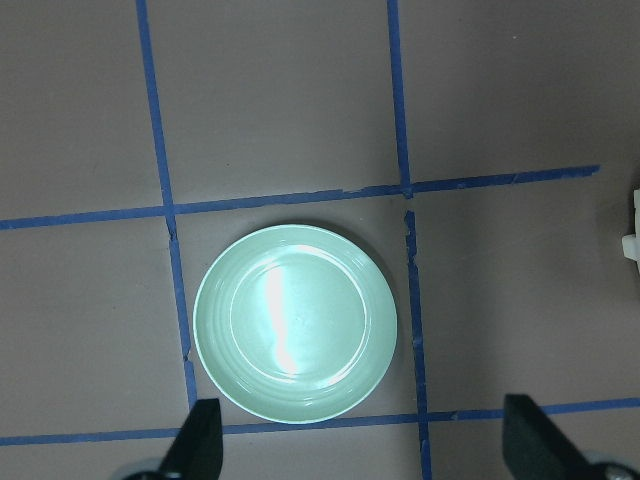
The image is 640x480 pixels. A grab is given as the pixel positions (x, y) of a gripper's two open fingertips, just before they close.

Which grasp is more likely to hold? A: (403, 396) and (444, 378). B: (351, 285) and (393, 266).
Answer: B

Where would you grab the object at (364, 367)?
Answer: [[250, 211], [274, 271]]

